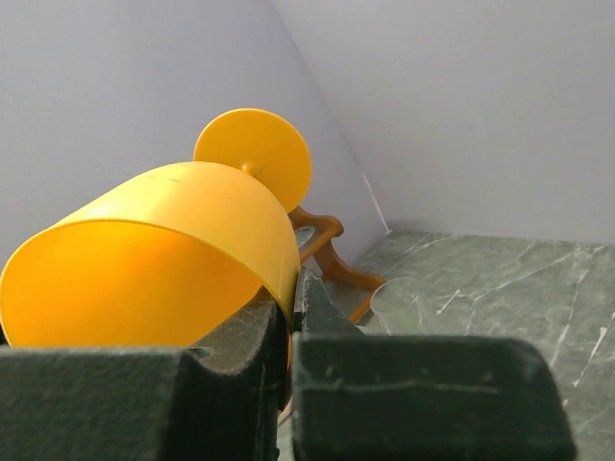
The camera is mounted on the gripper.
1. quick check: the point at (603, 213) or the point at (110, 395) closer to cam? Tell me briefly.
The point at (110, 395), by the look of it.
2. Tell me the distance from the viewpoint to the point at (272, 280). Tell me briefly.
Roughly 116 mm from the viewpoint.
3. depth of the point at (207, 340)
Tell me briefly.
It's about 85 mm away.
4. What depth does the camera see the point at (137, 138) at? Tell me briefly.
703 mm.
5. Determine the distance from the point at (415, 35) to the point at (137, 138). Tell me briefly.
About 481 mm.
